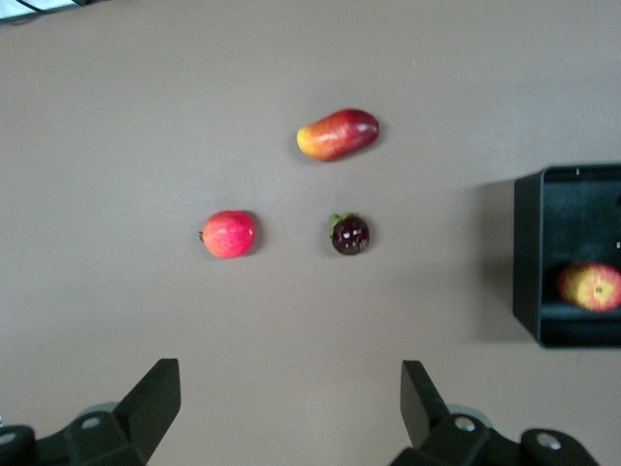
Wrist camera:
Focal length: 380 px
Operator: Between the box near (527, 252) and the apple near (589, 287), how far is it?
A. 9.5 centimeters B. 16.1 centimeters
Robot: A
Operator: How much distance separates the camera from the apple near (589, 287)?
A. 51.7 centimeters B. 86.9 centimeters
Robot: A
Operator: Along the viewing direction, how far away is the box near (527, 252)?
A. 108.3 centimeters B. 52.7 centimeters
Robot: B
Operator: Does the surface at (310, 240) fall at a range of less than 36 centimeters from the camera?
A. No B. Yes
Robot: A
Operator: how far away is the surface at (398, 414) from the camera in this shot
A. 29.1 centimeters B. 63.4 centimeters
Robot: B
Operator: The surface at (532, 440) from the surface at (310, 42), distance?
A. 35.5 centimeters B. 60.5 centimeters
Robot: B
Operator: Can you tell me whether the surface at (602, 81) or the surface at (532, 440) is closer to the camera?
A. the surface at (602, 81) B. the surface at (532, 440)
Robot: B
